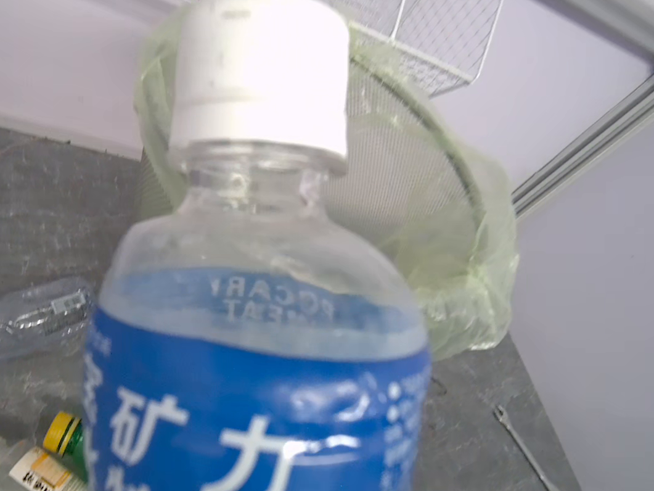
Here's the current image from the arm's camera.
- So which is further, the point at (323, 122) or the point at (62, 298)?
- The point at (62, 298)
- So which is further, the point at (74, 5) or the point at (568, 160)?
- The point at (568, 160)
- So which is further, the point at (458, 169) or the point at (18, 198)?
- The point at (18, 198)
